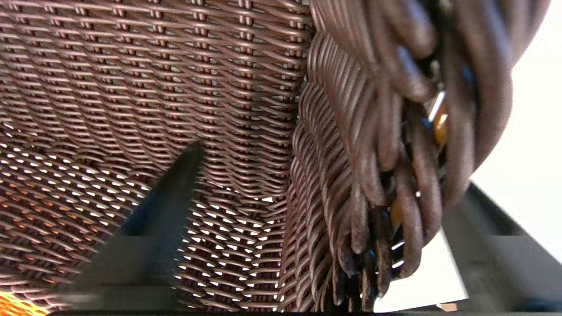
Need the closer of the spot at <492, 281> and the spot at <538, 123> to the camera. the spot at <492, 281>
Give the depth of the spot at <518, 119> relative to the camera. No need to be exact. around 19 cm
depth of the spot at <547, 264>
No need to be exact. around 7 cm
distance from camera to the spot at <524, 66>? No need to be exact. around 17 cm
